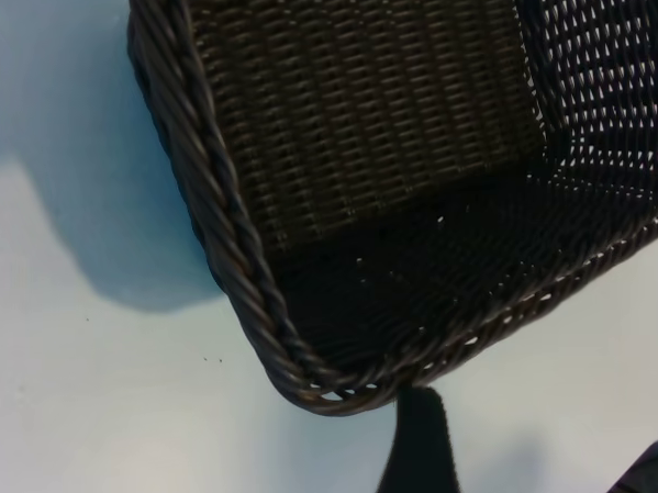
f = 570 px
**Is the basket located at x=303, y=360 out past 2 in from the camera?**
yes

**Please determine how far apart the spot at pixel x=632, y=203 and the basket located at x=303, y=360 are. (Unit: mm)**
150 mm

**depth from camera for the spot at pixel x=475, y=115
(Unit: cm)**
24.7 cm

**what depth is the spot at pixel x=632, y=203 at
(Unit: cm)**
22.1 cm

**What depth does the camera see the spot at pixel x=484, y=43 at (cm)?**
24.9 cm

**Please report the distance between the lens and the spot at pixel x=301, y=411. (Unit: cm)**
23.2 cm

